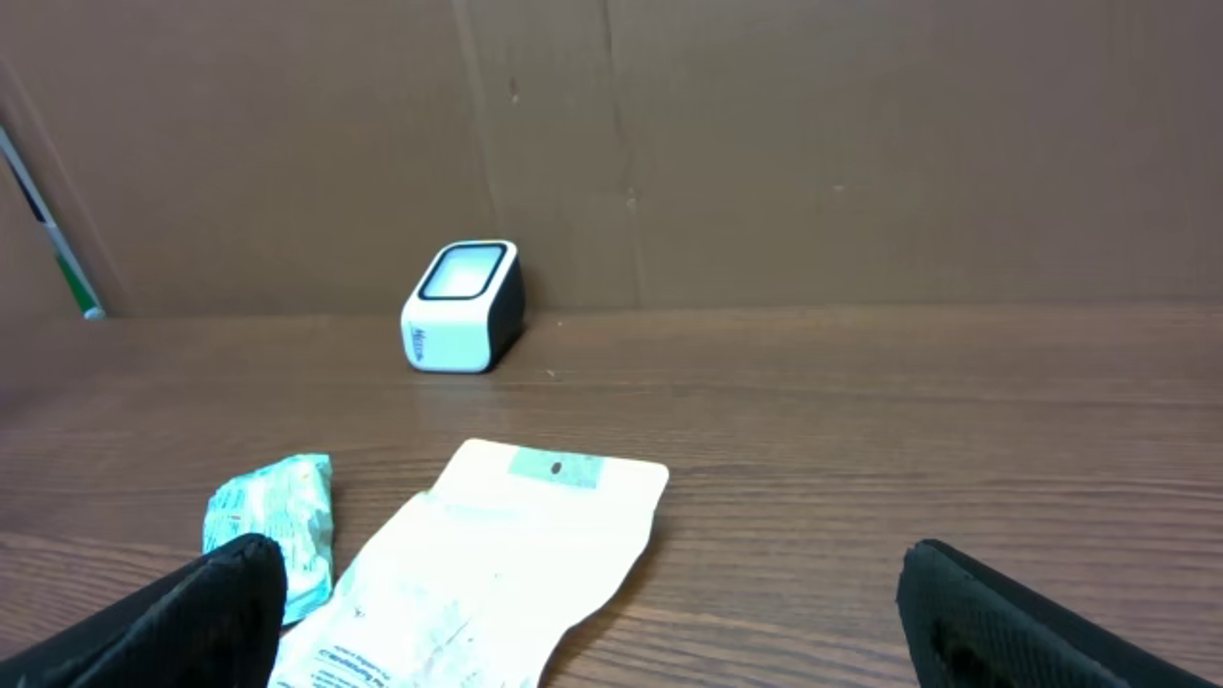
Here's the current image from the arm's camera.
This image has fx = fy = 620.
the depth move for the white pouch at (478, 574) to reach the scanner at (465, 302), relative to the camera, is farther
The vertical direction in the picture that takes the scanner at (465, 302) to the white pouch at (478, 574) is down.
